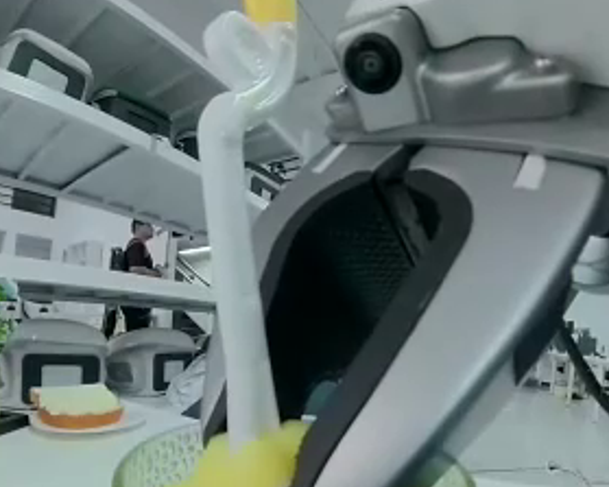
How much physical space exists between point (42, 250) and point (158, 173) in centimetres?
525.3

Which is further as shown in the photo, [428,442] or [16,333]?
[16,333]

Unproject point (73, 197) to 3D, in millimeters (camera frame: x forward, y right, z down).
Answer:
(1242, -942, -242)

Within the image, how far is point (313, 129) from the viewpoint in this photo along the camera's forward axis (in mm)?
3135

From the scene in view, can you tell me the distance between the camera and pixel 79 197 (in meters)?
1.255

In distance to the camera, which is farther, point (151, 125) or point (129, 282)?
point (151, 125)

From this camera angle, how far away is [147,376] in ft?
3.304

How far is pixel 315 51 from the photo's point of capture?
243.0cm

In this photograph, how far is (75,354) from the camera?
78.3 centimetres

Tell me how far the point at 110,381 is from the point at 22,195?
5468mm

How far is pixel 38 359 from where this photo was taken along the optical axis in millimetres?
687

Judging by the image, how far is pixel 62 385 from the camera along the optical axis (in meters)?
0.725

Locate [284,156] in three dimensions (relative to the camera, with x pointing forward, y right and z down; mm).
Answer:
(1802, -101, -465)

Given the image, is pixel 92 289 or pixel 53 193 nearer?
pixel 92 289

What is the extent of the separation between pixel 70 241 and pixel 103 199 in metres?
4.437

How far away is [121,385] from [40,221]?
5.412 meters

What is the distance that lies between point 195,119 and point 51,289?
1007 millimetres

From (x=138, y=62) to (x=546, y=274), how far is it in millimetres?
1417

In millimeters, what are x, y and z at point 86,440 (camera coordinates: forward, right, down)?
(271, -243, 197)

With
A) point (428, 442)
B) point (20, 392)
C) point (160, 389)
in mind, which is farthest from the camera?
point (160, 389)

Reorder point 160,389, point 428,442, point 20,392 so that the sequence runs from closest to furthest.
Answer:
point 428,442 → point 20,392 → point 160,389

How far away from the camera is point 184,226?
1730 millimetres

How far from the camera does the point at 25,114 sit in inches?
28.21
